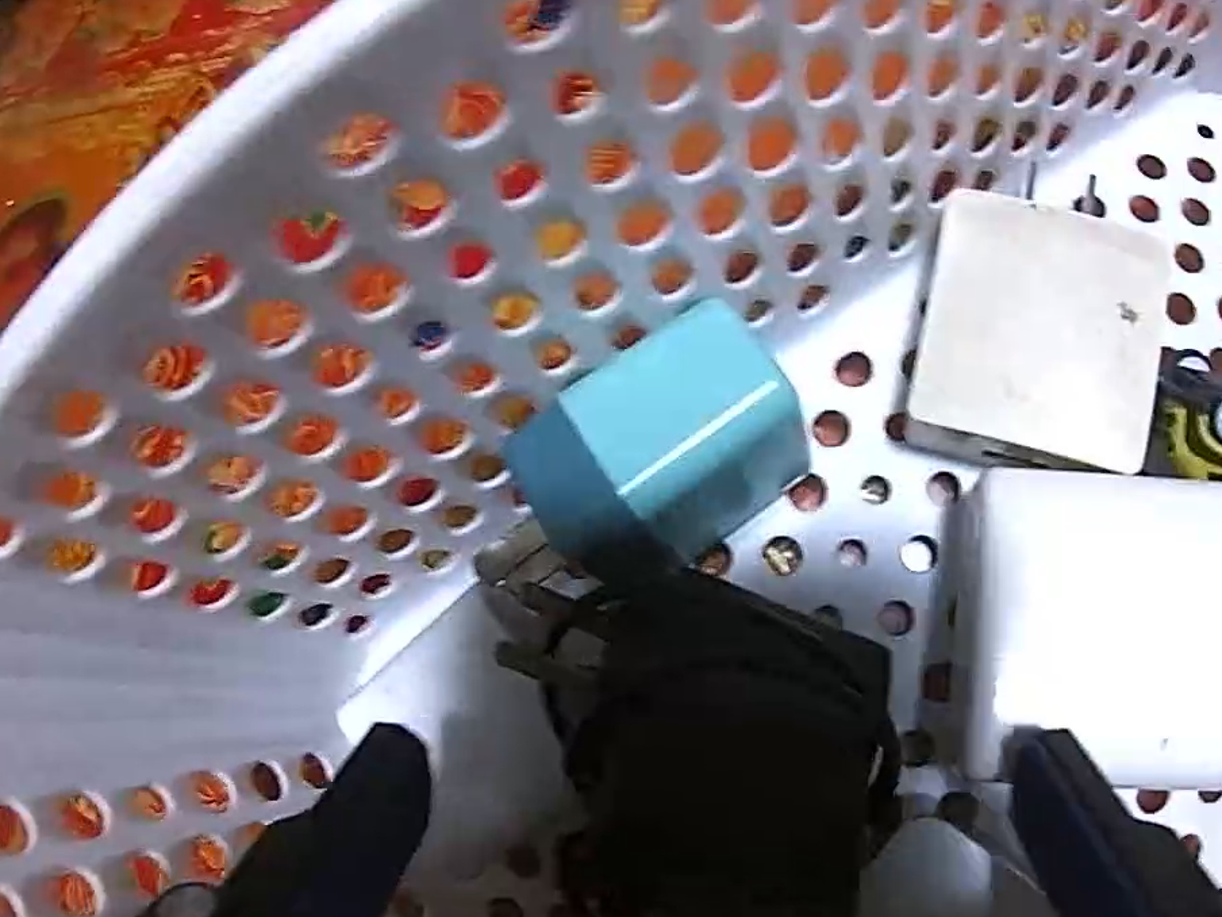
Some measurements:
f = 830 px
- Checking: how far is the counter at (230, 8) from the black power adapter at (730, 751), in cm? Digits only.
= 34.8
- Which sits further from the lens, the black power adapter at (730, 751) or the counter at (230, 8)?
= counter
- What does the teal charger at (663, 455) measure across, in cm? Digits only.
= 5.3
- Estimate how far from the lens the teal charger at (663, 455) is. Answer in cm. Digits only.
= 14.5
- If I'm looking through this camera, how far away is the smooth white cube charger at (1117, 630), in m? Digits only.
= 0.138
